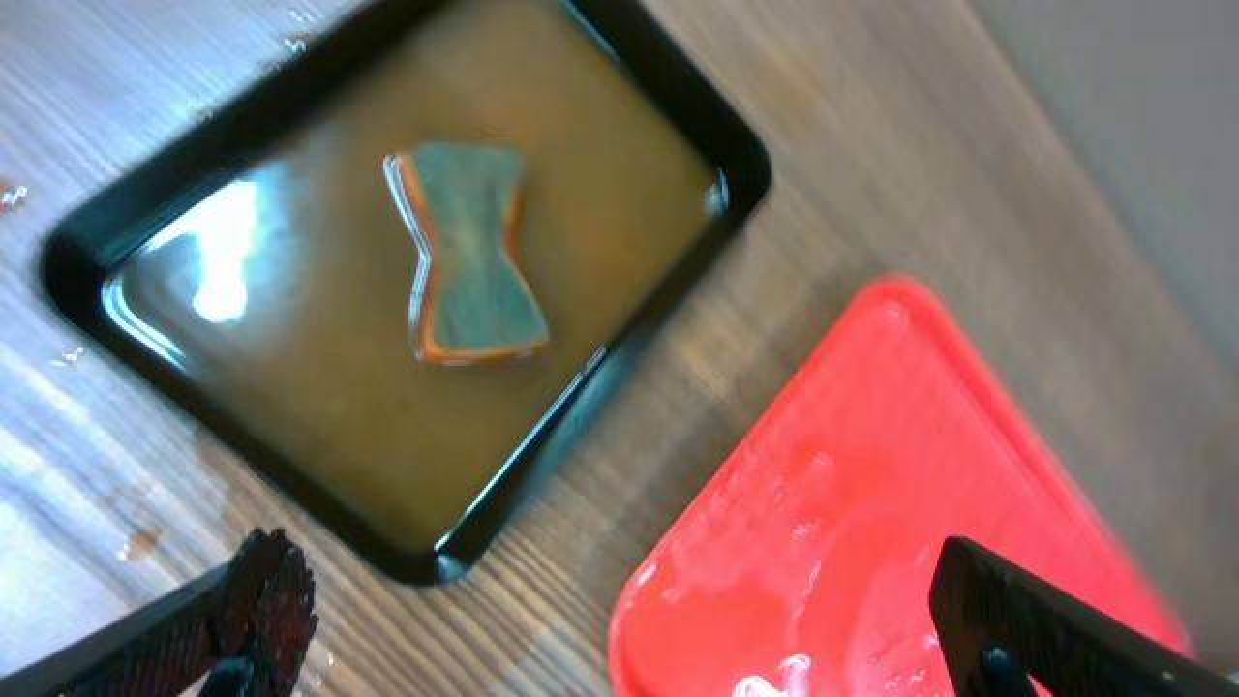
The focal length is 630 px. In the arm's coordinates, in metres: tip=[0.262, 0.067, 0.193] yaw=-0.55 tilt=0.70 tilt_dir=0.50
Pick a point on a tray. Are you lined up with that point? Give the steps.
Tray: pixel (415, 502)
Where the gripper would land if lowered vertically: (442, 481)
Gap right in the picture ~ -0.011 m
Gap up in the picture ~ -0.009 m
Picture right, in the arm's axes = (cos(yaw), sin(yaw)) = (cos(-0.55), sin(-0.55)) = (0.853, -0.523)
Picture up, in the arm's axes = (-sin(yaw), cos(yaw)) = (0.523, 0.853)
Move = gap right * picture right + gap up * picture up = -0.011 * (0.853, -0.523) + (-0.009) * (0.523, 0.853) = (-0.014, -0.002) m
New position = tip + move = (0.262, 0.067) + (-0.014, -0.002) = (0.248, 0.065) m
Distance to move = sqrt((-0.014)**2 + (-0.002)**2) = 0.014 m
Lined up (within 0.02 m)? 0.014 < 0.02, so yes
